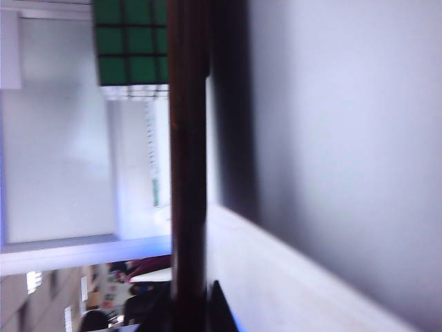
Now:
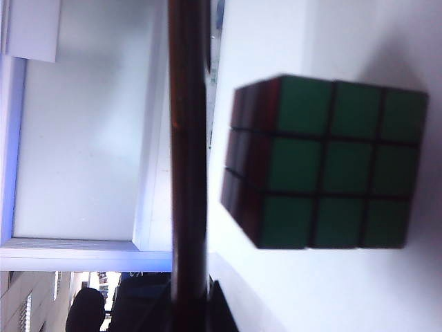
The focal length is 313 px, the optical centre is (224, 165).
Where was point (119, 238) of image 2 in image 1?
[102, 233]
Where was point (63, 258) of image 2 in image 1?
[54, 257]
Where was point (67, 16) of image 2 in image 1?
[27, 51]
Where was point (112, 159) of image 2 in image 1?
[84, 165]
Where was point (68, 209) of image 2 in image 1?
[52, 214]
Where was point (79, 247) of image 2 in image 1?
[66, 245]
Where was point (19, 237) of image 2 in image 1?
[11, 243]
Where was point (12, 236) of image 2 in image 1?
[5, 243]
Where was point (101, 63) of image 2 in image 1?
[62, 85]
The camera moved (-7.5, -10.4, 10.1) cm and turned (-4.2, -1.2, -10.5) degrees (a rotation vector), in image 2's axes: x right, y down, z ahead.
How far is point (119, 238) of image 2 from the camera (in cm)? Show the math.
In image 1: (102, 233)
Lens distortion: small
Without the rotation = (102, 233) rotated by (4.2, 1.2, 10.5) degrees = (103, 187)
Disparity in y = 187 - 238 = -51 px
Pixels from centre = 187 - 165 = 22 px
Depth = (focal length × move down - pixels from centre × move ahead) / disparity = (313 × (-10.4) - 22 × 10.1) / (-51) = (-3255.2 - 222.2) / (-51) = -3477.4 / (-51) = 68.2 cm
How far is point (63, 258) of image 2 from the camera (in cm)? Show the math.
In image 1: (54, 257)
Lens distortion: small
Without the rotation = (54, 257) rotated by (4.2, 1.2, 10.5) degrees = (53, 201)
Disparity in y = 201 - 258 = -57 px
Pixels from centre = 201 - 165 = 36 px
Depth = (focal length × move down - pixels from centre × move ahead) / disparity = (313 × (-10.4) - 36 × 10.1) / (-57) = (-3255.2 - 363.6) / (-57) = -3618.8 / (-57) = 63.5 cm
